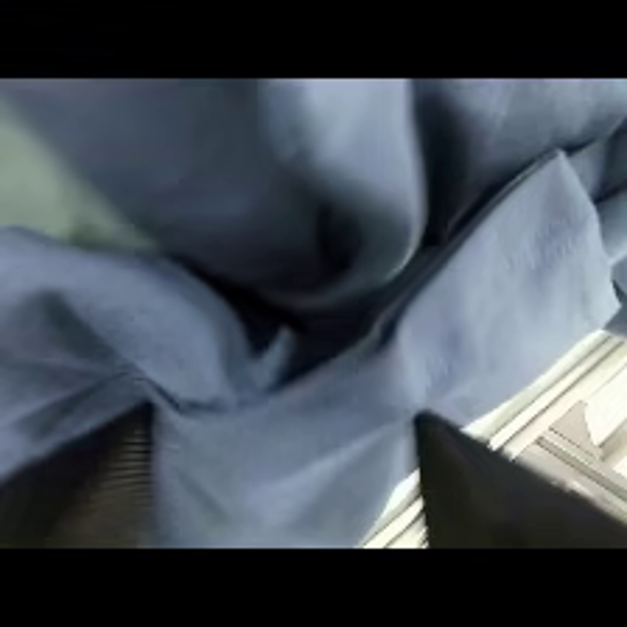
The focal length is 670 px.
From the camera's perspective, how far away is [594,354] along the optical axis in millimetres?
393
